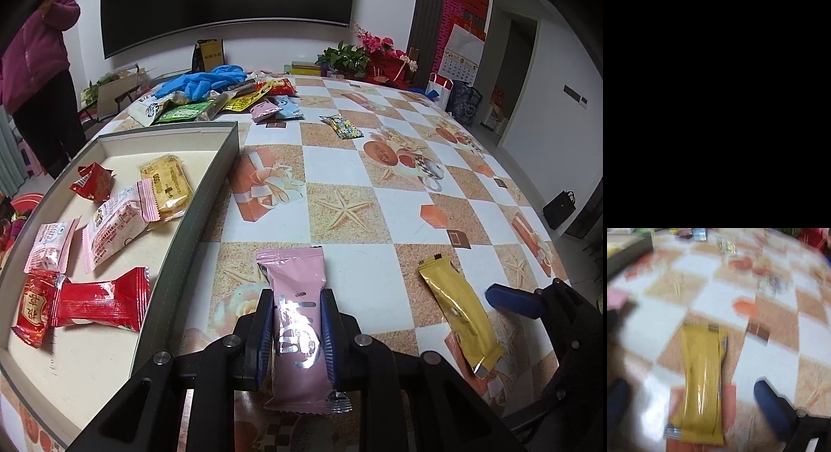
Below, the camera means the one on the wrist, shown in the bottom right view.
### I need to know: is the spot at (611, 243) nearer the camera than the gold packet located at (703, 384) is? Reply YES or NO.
NO

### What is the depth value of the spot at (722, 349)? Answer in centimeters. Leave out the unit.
11.5

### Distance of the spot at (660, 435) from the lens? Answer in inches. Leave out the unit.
3.3

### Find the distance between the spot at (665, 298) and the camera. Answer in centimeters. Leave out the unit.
15.4

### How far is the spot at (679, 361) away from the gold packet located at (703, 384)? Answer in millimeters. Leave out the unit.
33

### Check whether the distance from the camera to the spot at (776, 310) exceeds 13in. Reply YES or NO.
NO

